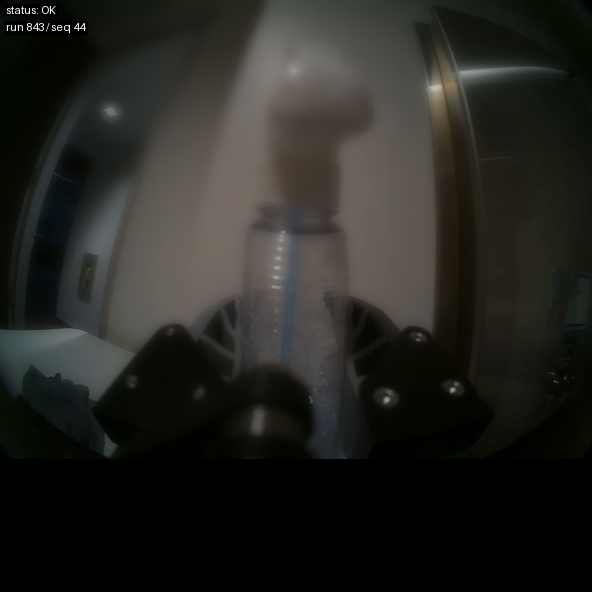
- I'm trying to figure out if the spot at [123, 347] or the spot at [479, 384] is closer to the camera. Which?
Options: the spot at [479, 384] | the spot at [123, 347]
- the spot at [479, 384]
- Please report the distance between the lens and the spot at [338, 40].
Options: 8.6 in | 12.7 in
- 12.7 in
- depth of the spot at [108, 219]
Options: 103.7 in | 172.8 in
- 103.7 in
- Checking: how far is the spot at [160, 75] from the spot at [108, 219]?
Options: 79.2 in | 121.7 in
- 79.2 in
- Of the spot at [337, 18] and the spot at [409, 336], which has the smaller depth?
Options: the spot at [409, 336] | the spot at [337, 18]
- the spot at [409, 336]
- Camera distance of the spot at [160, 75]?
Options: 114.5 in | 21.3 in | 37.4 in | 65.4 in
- 65.4 in
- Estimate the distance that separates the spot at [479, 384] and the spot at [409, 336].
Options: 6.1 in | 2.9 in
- 6.1 in
